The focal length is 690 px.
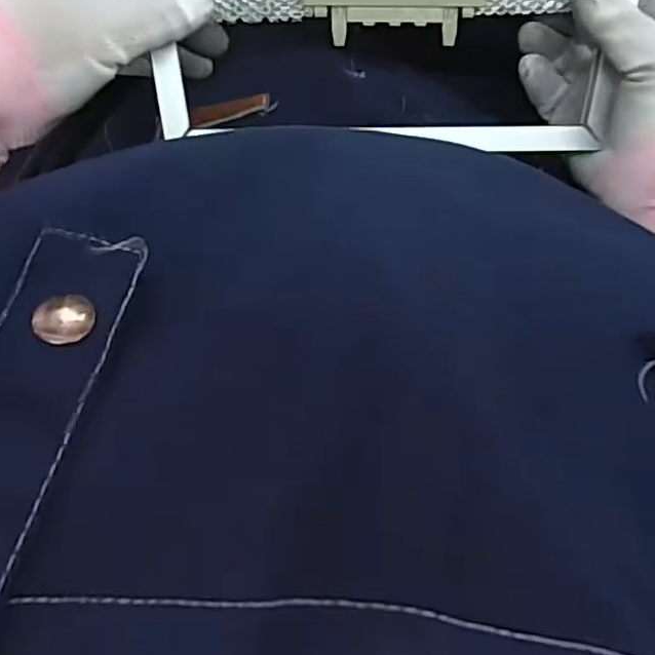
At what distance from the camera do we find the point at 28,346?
0.163 meters

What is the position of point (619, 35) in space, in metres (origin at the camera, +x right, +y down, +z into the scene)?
(0.128, -0.130, 0.289)

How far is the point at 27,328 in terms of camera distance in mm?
165

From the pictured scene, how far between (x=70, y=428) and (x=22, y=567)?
0.028 meters

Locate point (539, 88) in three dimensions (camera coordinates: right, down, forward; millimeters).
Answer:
(107, -123, 336)

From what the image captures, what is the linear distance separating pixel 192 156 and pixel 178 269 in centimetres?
4.9

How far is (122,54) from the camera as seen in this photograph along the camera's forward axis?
0.260 meters

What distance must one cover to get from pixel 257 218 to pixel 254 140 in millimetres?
38

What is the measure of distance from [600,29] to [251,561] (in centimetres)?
26.6

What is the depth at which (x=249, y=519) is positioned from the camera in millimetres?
158

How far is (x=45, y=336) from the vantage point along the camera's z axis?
6.47 inches

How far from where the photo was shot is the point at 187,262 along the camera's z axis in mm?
185

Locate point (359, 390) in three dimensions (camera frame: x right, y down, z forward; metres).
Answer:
(0.007, 0.013, 0.178)

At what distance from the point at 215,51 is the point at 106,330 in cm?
20.1

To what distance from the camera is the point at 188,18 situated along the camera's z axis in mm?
272

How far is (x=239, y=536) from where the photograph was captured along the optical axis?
0.156 metres

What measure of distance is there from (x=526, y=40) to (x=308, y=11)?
0.364 ft

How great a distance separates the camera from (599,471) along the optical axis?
178mm
